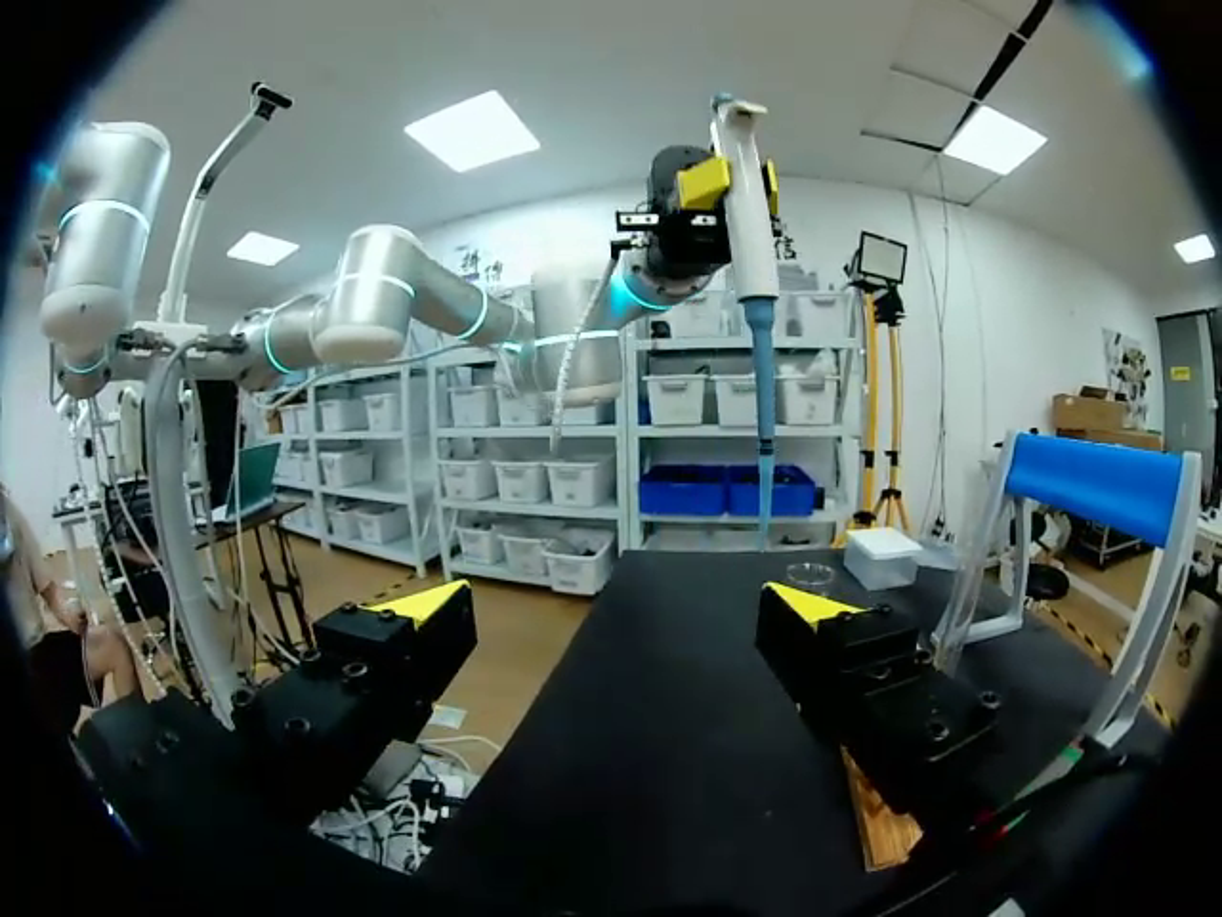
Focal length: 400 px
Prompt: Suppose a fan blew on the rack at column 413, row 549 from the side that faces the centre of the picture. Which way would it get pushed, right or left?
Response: Left.

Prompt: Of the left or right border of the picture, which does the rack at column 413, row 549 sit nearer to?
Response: Left.

